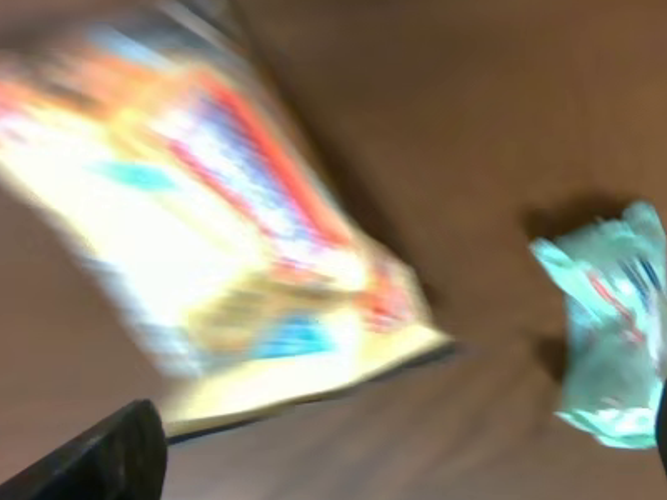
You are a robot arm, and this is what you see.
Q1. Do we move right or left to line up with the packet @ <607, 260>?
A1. right

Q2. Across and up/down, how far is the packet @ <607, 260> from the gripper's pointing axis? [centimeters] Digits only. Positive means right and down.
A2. [10.3, 4.9]

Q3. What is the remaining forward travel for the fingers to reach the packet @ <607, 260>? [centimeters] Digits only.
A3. 16.6

